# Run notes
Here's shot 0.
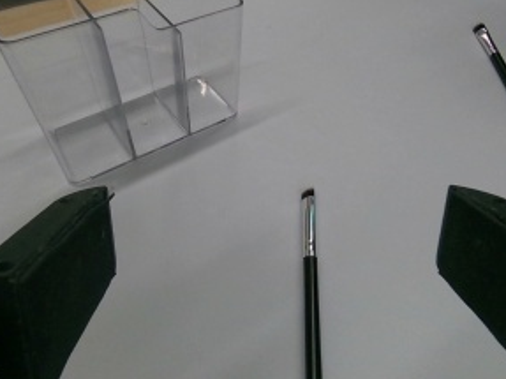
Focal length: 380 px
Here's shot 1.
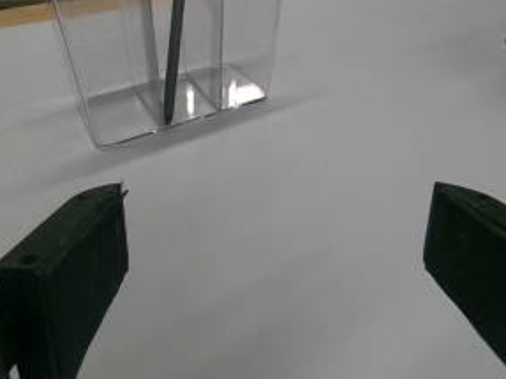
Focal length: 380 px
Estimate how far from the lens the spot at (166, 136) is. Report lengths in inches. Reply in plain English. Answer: Around 9.6 inches.
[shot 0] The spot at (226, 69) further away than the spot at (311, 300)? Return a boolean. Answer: true
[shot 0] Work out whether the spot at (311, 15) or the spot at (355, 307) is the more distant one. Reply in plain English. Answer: The spot at (311, 15), it's more distant.
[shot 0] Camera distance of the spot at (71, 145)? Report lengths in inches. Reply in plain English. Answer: 8.4 inches from the camera.
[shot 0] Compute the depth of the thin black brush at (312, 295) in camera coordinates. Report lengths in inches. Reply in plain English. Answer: Its depth is about 7.9 inches.
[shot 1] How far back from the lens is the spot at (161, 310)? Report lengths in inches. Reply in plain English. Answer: About 6.6 inches from the camera.
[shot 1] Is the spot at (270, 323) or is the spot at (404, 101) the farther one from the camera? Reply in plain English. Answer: The spot at (404, 101) sits farther back.
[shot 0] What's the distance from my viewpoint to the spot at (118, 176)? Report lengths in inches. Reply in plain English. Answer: Its depth is about 9.6 inches.
